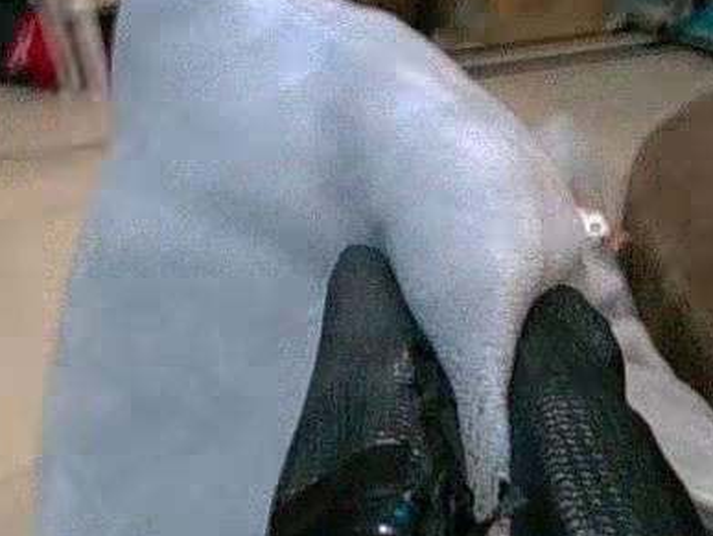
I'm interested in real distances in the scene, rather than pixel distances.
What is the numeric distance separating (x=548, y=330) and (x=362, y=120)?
1.89 inches

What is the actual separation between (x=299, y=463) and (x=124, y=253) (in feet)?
0.301

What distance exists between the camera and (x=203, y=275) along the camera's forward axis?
130mm

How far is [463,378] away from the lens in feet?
0.215

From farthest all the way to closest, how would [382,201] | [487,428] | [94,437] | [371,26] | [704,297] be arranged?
[704,297] → [94,437] → [371,26] → [382,201] → [487,428]

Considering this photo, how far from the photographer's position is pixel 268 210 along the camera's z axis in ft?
0.394

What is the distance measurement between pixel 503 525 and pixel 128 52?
128 millimetres

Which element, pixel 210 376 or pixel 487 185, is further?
pixel 210 376

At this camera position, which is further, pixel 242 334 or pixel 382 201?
pixel 242 334

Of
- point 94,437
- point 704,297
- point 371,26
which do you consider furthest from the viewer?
point 704,297

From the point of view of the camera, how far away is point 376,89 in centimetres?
10.7

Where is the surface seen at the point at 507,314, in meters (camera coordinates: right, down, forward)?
(0.014, 0.004, 0.067)

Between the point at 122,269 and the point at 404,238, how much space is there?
8.2 centimetres

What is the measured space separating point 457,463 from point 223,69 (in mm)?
97

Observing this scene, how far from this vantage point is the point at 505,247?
70 mm

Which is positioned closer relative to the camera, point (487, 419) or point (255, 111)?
point (487, 419)

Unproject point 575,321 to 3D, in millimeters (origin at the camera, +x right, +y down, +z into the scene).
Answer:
(20, 5, 69)

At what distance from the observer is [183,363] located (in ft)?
0.440

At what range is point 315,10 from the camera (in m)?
0.130

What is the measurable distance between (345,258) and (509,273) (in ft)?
0.071

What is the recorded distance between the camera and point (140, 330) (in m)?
0.141

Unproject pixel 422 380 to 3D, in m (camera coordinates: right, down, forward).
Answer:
(0.006, 0.010, 0.064)

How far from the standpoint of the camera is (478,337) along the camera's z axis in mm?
66
